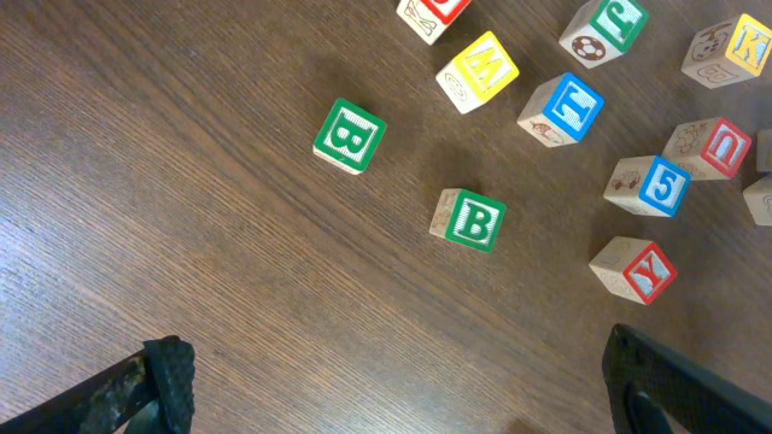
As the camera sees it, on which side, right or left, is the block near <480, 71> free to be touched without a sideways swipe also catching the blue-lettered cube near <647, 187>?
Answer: left
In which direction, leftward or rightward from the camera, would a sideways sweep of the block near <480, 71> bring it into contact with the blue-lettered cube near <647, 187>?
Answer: rightward
